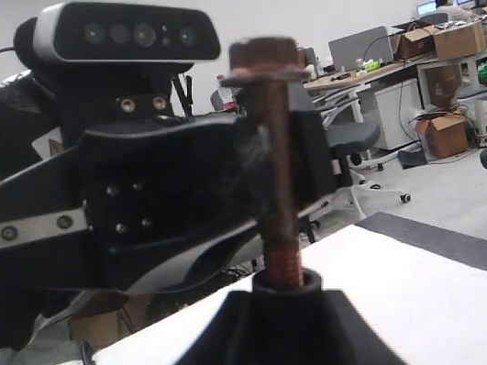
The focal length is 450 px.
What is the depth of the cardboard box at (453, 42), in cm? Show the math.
Physical size ~ 33.8 cm
Endpoints: (436, 47), (483, 36)
Size in the image = sqrt((483 - 436)**2 + (47 - 36)**2) = 48 px
Depth = focal length * physical size / size in the image = 450 * 33.8 / 48 = 316.9 cm
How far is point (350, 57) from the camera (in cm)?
385.0
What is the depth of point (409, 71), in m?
3.728
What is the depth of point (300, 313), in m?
0.104
